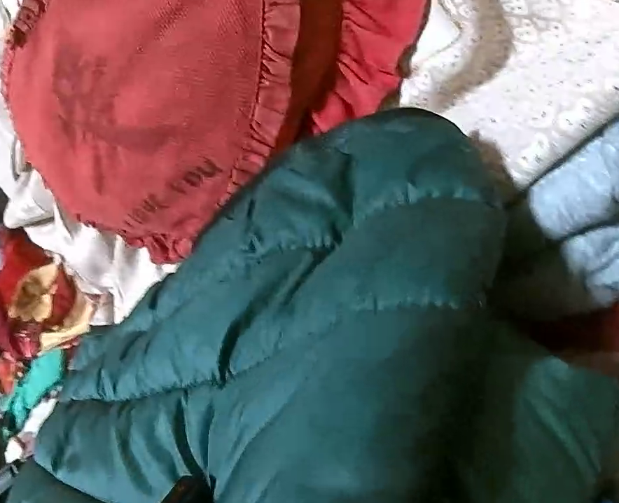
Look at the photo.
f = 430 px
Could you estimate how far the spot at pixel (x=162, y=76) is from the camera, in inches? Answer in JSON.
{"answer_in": 10.0}
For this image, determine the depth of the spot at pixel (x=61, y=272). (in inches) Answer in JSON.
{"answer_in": 32.4}
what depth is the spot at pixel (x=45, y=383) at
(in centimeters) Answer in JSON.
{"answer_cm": 68.5}
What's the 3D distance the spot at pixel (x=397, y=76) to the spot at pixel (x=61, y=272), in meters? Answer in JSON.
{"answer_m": 0.839}
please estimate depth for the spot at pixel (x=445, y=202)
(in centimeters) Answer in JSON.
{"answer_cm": 11.7}
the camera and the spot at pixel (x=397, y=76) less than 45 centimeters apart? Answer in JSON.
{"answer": true}
